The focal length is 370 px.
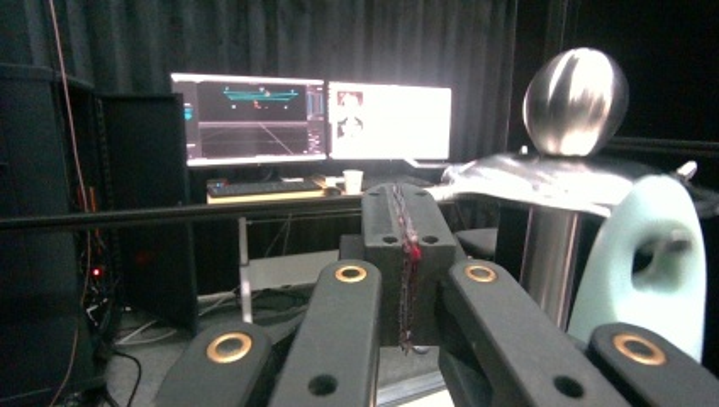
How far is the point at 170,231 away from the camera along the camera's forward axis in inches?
60.12

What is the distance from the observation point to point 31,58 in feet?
4.588

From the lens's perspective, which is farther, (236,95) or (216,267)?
(216,267)

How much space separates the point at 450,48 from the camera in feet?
7.127

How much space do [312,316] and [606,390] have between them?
43 millimetres

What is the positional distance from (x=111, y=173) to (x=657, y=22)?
208.7cm

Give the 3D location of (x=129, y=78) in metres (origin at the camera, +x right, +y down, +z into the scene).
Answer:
(-1.024, -0.557, 1.627)

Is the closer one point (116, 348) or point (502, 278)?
point (502, 278)

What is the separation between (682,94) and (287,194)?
127.5 cm

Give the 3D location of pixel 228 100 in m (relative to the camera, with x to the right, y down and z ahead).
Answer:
(-0.508, -0.397, 1.417)

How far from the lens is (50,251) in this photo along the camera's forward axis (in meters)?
1.120

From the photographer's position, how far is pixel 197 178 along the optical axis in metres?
1.565

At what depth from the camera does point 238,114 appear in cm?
144.2

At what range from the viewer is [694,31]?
1.028 meters

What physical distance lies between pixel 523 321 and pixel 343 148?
5.264 feet

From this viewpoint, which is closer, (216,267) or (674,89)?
(674,89)

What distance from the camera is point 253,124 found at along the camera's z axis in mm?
1472
